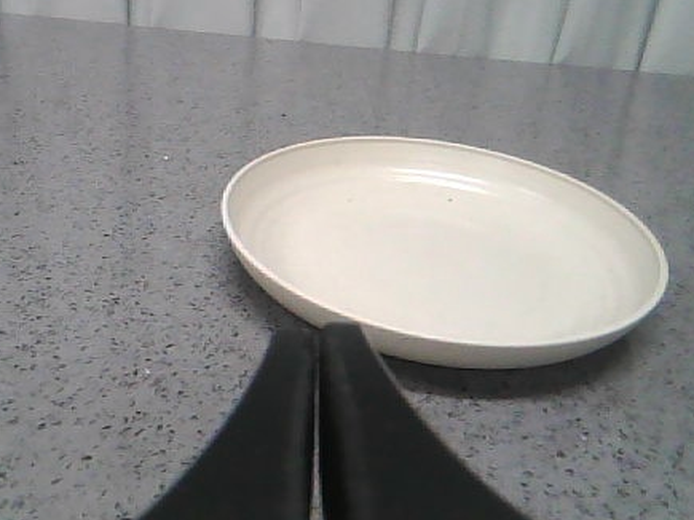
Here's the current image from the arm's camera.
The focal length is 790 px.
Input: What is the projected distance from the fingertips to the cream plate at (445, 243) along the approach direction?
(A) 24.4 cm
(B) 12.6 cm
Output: (A)
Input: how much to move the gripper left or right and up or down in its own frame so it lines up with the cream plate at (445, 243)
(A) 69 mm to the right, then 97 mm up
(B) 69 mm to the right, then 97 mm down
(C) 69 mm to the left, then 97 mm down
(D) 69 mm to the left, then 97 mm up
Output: (B)
